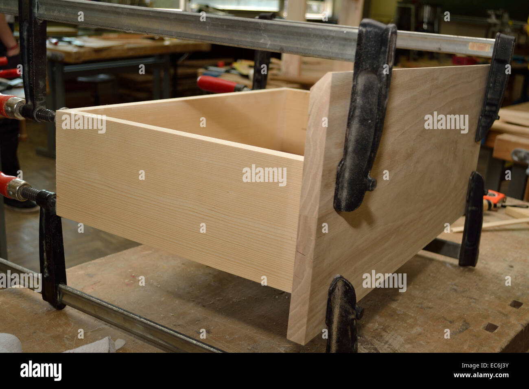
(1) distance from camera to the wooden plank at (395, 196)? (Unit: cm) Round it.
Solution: about 100 centimetres
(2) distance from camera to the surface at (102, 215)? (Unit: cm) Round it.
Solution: about 102 centimetres
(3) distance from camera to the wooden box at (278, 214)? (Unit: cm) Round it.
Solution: about 89 centimetres
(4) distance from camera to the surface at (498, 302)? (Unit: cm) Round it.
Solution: about 120 centimetres
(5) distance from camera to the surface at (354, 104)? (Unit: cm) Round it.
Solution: about 85 centimetres
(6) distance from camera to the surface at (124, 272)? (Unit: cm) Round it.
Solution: about 122 centimetres
